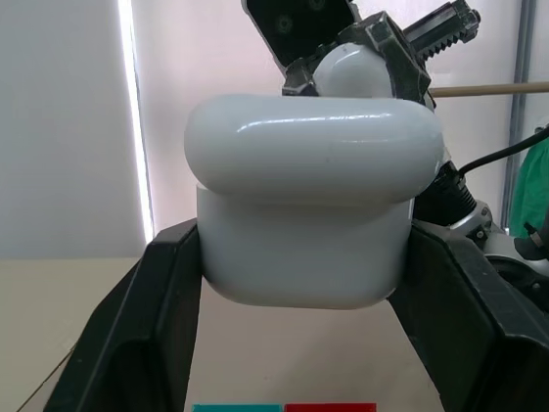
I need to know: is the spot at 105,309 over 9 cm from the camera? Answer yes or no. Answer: no
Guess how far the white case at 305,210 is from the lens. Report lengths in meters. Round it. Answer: 0.08 m
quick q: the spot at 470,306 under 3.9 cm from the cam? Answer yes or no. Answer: no
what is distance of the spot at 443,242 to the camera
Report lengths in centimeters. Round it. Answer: 8 cm
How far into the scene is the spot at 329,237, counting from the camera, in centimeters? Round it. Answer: 9 cm
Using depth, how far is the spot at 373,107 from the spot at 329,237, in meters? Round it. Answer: 0.03 m
